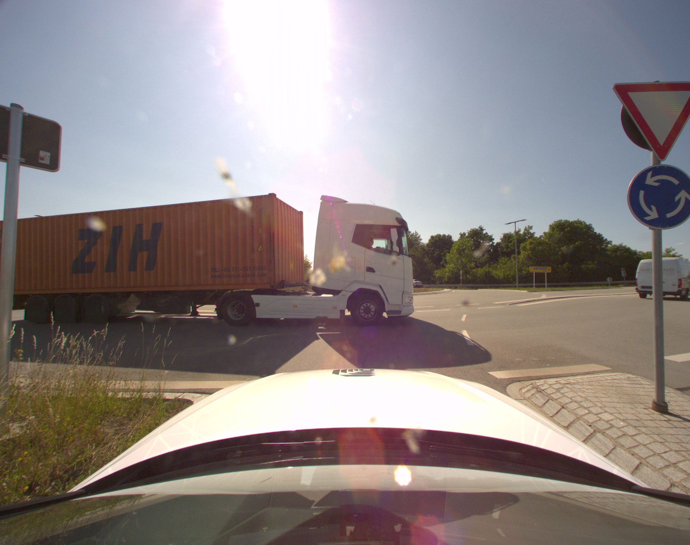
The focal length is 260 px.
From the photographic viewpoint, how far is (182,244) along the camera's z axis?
8494 millimetres

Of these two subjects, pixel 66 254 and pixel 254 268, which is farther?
pixel 66 254

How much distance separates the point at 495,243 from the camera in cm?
6004

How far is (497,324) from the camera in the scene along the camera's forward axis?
7505 mm

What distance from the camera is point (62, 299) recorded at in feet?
31.0

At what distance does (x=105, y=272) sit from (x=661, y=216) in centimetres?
1345

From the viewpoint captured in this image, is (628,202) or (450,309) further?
(450,309)

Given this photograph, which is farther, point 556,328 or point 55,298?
point 55,298

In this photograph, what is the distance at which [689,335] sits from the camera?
6.00 meters

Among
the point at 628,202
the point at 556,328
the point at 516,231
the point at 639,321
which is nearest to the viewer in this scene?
the point at 628,202

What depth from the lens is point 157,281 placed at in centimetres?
867

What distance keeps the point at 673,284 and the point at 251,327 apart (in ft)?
79.0

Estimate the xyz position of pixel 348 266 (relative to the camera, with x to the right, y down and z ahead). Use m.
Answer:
(-0.05, -0.13, 7.75)

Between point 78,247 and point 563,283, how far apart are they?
172 ft

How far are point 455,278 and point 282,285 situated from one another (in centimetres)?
4327

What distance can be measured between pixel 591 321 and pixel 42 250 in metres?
19.2

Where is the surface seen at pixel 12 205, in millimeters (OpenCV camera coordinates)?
(-3030, -580, 2320)

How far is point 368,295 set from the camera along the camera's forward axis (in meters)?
7.69

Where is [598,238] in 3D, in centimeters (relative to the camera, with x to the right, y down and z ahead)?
(4826, -620, 5017)

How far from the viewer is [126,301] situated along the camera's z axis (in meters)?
8.93

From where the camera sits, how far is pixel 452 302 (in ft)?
45.6

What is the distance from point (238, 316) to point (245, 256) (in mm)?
1849

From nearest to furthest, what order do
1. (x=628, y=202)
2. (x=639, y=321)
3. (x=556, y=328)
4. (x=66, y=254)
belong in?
(x=628, y=202) → (x=556, y=328) → (x=639, y=321) → (x=66, y=254)
